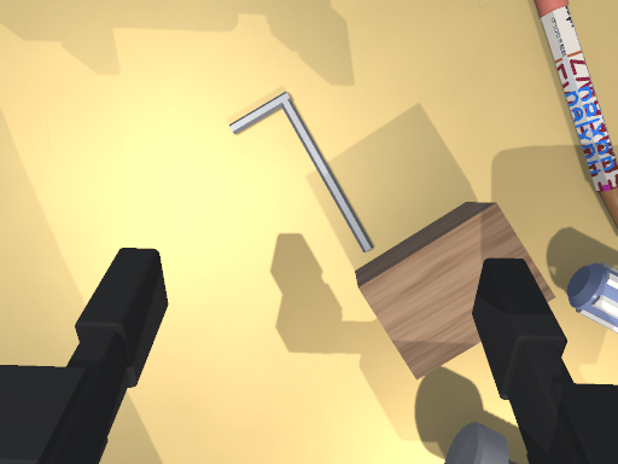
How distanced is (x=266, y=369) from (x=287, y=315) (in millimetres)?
25

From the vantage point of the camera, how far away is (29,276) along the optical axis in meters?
0.227

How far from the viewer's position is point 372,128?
0.215m

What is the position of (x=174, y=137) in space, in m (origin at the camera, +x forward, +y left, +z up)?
(0.220, 0.056, 0.039)

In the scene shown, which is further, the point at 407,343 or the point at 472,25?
the point at 472,25

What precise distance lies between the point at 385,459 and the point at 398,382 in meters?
0.034

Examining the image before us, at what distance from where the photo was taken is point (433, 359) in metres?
0.176

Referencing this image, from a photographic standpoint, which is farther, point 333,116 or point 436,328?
point 333,116

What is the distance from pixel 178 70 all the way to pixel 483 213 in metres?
0.134

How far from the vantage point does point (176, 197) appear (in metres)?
0.221

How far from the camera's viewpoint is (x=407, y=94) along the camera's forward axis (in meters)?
0.213

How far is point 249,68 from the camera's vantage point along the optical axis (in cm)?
21.6

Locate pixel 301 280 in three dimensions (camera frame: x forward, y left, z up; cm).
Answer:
(22.0, 0.3, -2.0)

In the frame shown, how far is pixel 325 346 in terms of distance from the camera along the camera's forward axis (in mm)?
221

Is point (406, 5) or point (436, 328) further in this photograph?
point (406, 5)

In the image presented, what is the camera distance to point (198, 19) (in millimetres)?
216

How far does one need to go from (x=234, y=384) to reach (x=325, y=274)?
2.39 inches
